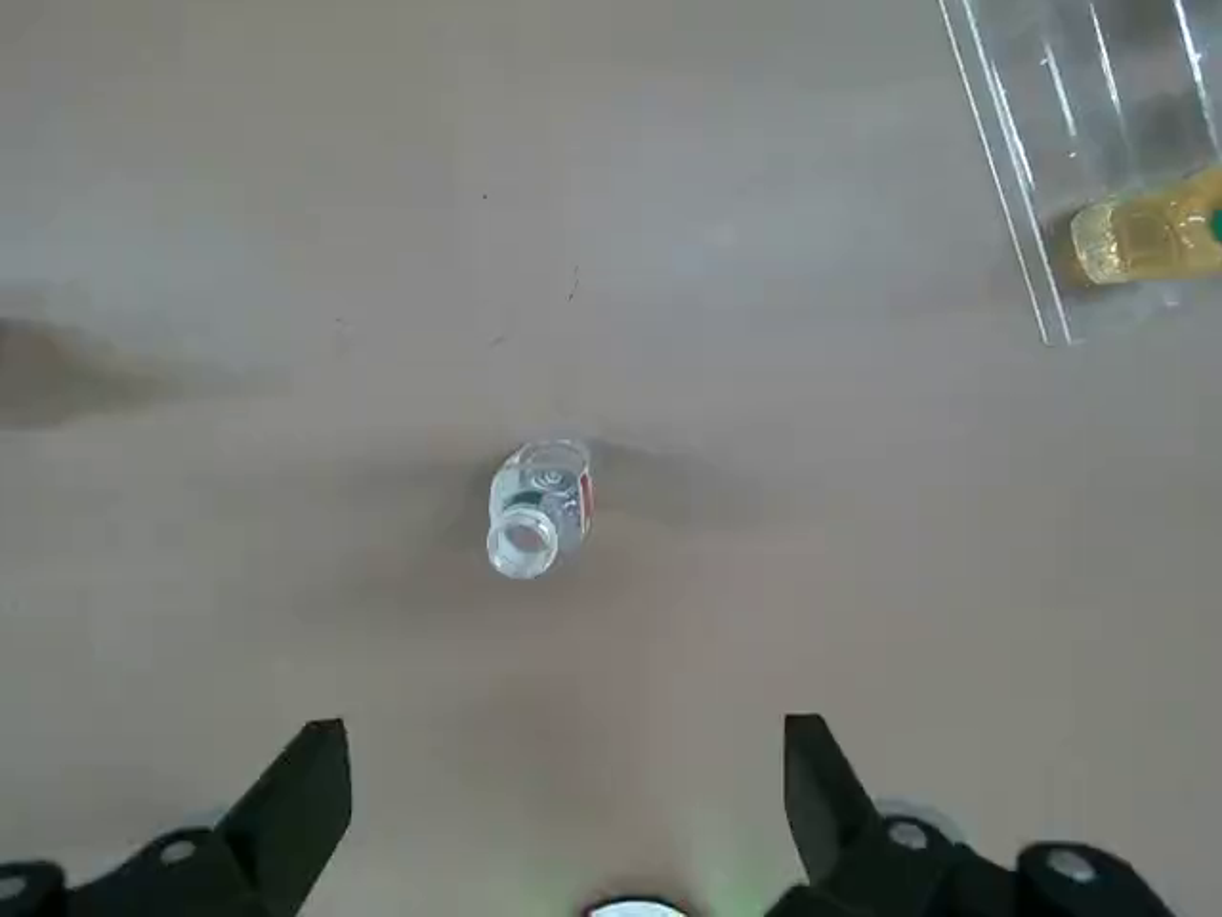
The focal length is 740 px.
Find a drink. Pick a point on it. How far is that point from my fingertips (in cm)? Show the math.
Where the fingertips would meet: pixel (573, 720), depth ≈ 15.6 cm
Drink: pixel (1165, 234), depth ≈ 47.8 cm
Forward = object depth − fingertip depth = 47.8 − 15.6 = 32.2 cm
Right of the fingertips ≈ 36.8 cm
Down from the fingertips ≈ -20.3 cm
Distance = √(forward² + right² + down²) = √(32.2² + 36.8² + (-20.3)²) = 52.9 cm
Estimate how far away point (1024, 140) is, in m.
0.555
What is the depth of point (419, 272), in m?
0.590
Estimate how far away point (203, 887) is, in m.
0.090
